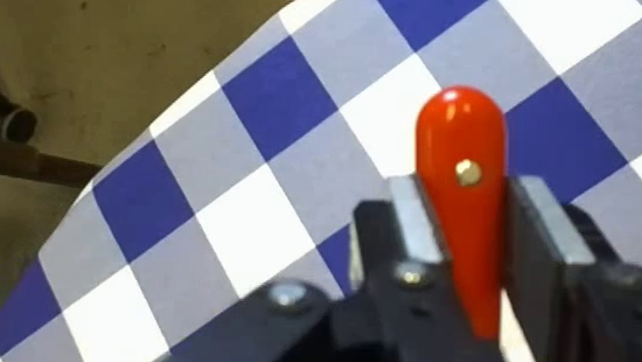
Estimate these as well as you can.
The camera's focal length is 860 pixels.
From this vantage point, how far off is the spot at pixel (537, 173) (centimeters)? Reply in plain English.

It's roughly 33.6 cm from the lens.

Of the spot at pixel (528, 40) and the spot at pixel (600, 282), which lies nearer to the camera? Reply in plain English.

The spot at pixel (600, 282), by the look of it.

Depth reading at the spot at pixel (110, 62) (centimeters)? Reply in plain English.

Its depth is about 132.4 cm.

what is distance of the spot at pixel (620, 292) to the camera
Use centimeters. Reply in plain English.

12.7 cm, roughly.

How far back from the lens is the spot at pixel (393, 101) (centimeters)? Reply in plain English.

Looks like 36.3 cm.

